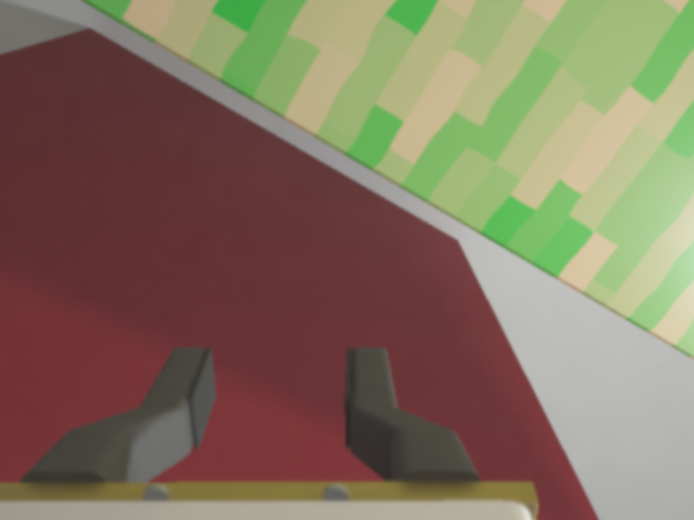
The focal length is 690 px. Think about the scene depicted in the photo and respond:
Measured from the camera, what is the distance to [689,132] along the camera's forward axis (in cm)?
29.3

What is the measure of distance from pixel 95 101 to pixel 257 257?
266mm

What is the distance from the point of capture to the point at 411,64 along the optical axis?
0.907 ft

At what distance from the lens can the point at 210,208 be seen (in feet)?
2.140

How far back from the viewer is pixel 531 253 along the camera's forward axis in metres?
0.312

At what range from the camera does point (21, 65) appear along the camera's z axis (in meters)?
0.691

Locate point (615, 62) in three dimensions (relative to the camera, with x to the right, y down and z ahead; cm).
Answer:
(11.1, -8.2, 27.9)

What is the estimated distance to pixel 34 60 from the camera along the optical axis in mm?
725

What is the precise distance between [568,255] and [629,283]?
0.113 feet

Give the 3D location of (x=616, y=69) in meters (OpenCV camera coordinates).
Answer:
(0.112, -0.079, 0.280)

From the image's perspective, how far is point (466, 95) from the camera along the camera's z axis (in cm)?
28.2

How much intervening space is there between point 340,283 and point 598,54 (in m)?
0.426

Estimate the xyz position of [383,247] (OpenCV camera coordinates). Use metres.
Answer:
(0.045, -0.015, 0.848)

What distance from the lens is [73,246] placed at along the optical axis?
47.0cm

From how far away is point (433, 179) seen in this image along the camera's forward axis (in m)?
0.296
